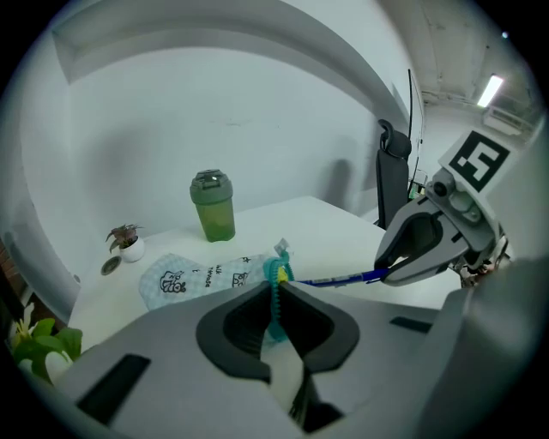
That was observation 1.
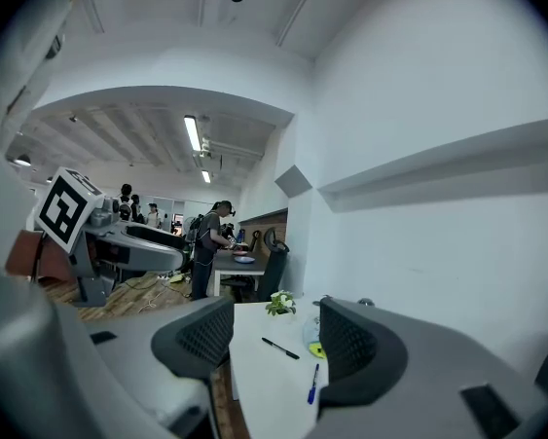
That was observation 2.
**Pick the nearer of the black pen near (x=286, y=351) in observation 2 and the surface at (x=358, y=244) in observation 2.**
the black pen near (x=286, y=351) in observation 2

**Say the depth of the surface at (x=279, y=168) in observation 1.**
about 52 cm

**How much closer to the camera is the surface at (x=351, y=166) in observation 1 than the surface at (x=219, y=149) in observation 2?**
205 cm

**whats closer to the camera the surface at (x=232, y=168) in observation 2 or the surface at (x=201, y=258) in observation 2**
the surface at (x=201, y=258) in observation 2

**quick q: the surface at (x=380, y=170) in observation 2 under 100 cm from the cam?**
yes

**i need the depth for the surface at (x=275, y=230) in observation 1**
about 33 cm

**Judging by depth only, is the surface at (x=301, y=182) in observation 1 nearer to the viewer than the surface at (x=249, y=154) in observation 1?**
no

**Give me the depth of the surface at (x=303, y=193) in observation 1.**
about 65 cm

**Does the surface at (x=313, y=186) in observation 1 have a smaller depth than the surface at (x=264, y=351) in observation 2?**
no

